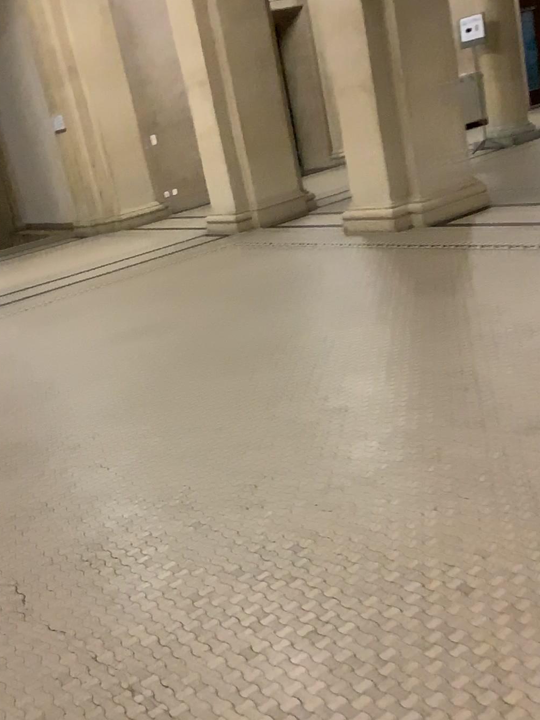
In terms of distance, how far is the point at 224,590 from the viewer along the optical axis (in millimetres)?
2515

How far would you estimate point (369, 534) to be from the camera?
266 cm

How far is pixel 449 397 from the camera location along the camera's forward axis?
11.9 ft

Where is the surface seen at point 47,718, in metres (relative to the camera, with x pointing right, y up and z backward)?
(-0.55, -0.89, -2.09)

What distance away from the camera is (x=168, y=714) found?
203 centimetres

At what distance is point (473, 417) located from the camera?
3.37 metres

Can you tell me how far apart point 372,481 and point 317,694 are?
1.09 m

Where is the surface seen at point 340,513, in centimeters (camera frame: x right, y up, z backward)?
(23, -51, -282)

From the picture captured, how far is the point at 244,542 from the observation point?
2.77m

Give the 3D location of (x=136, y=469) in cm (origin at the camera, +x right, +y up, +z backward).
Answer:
(-56, -46, -355)

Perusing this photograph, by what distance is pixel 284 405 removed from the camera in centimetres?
392

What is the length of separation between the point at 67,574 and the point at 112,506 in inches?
19.1

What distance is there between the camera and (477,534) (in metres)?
2.54

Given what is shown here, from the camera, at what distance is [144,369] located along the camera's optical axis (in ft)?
16.2
